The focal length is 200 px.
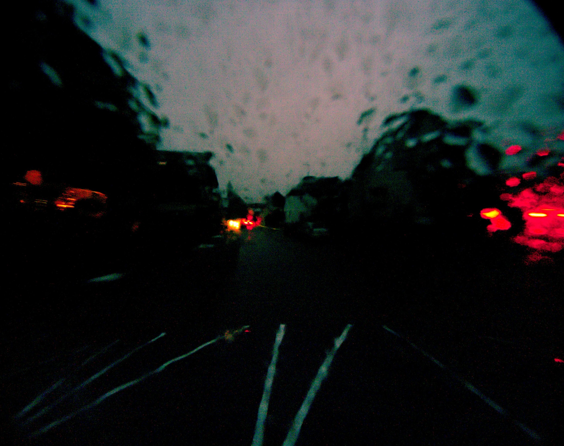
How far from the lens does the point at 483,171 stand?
10.2 m

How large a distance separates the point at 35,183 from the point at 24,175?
387mm

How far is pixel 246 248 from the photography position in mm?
12761

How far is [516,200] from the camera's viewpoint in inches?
1124

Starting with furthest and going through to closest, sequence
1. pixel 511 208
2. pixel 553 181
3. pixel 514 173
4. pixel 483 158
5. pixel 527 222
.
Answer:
pixel 514 173 → pixel 511 208 → pixel 553 181 → pixel 527 222 → pixel 483 158

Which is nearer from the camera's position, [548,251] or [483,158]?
[548,251]

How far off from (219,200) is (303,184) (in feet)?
76.9

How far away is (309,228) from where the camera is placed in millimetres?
13366

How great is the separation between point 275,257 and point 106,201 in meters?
9.24

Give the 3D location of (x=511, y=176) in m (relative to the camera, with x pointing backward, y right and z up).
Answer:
(-30.89, 35.55, 7.50)

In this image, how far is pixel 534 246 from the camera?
7821 millimetres

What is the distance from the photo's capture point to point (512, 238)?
30.6ft

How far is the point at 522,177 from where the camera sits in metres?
30.2

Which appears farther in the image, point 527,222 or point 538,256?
point 527,222

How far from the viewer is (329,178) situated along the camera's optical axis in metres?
33.8

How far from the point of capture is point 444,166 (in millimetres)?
9572

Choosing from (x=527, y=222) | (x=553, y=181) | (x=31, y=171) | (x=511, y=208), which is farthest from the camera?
(x=511, y=208)

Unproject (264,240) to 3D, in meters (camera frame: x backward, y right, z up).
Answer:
(-17.63, -1.68, -1.32)

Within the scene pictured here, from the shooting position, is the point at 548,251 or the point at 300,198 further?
the point at 300,198

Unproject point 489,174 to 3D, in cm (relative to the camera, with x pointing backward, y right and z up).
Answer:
(-901, 936, 230)

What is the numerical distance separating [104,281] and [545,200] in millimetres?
34054

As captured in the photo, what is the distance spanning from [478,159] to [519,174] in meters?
34.6

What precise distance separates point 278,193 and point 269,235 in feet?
130
